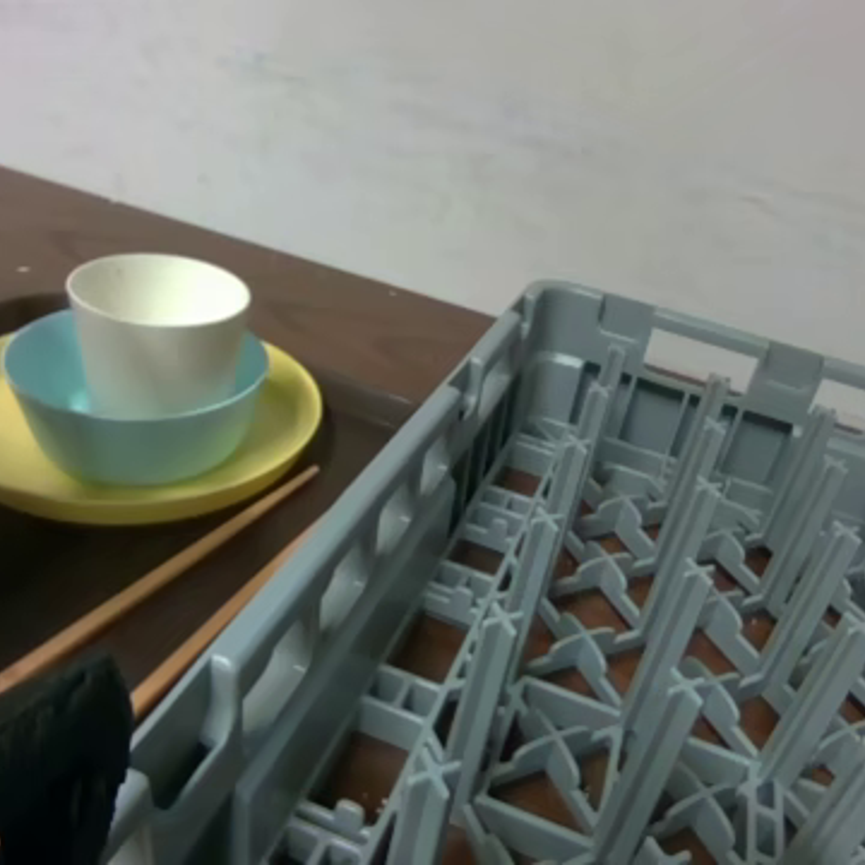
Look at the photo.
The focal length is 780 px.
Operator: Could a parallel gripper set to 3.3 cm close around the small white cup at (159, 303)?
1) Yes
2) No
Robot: 2) No
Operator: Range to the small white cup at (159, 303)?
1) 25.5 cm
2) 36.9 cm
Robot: 2) 36.9 cm
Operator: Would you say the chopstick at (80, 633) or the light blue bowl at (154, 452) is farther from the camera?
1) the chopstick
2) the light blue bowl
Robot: 2) the light blue bowl
